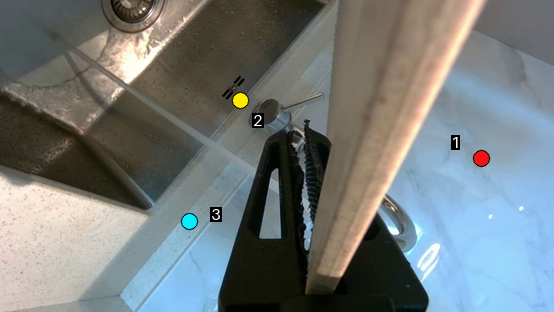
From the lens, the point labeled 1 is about 577 millimetres away.
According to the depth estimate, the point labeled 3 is 586 millimetres from the camera.
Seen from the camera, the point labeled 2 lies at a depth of 563 millimetres.
